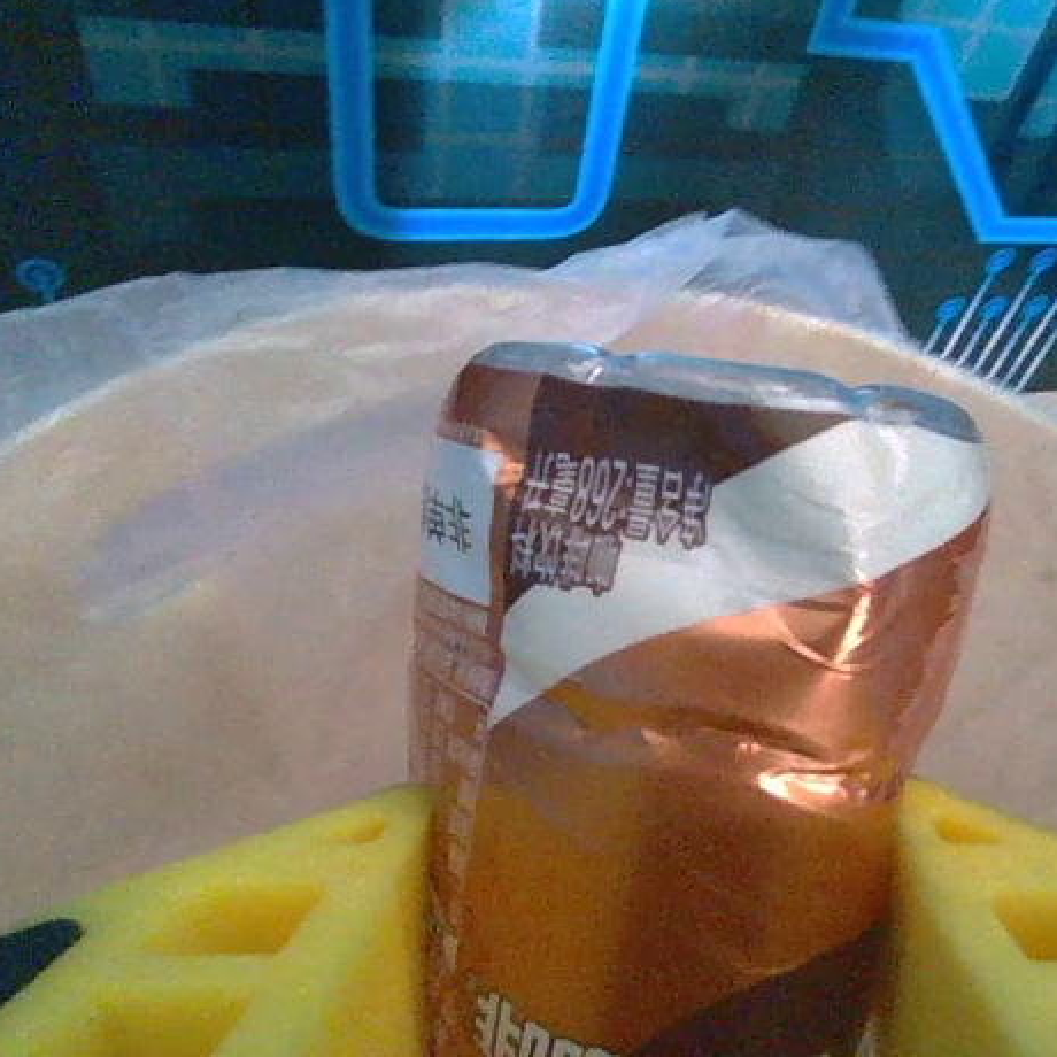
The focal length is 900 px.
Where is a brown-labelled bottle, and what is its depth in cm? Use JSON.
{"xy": [688, 736], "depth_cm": 7.2}
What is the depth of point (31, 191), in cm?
36.7
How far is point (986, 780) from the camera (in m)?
0.229
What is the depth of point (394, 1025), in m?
0.071
